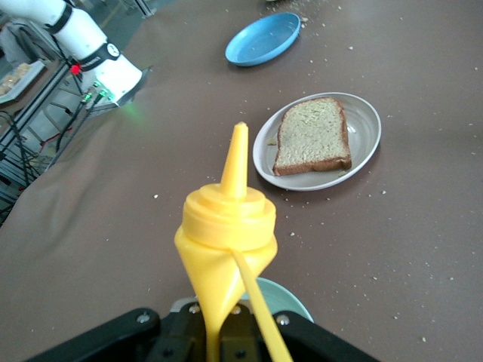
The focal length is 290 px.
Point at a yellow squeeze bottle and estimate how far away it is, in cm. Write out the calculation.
Location: (225, 241)
Opposite edges: (177, 246), (274, 238)
Size in pixels = √((274 − 177)² + (246 − 238)²) = 97 px
True size ≈ 4.0 cm
Depth = focal length × true size ÷ size in pixels = 290 × 4.0 ÷ 97 = 12.0 cm
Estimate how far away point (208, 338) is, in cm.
10.9
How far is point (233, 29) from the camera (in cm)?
89.0
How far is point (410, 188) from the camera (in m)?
0.367
